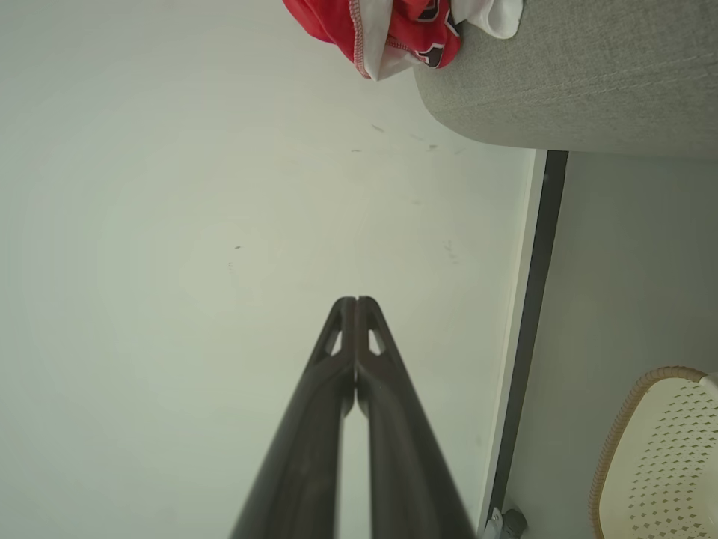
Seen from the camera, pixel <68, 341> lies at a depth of 0.658 m.
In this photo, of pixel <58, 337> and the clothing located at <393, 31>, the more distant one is pixel <58, 337>.
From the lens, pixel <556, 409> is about 0.689 m away.
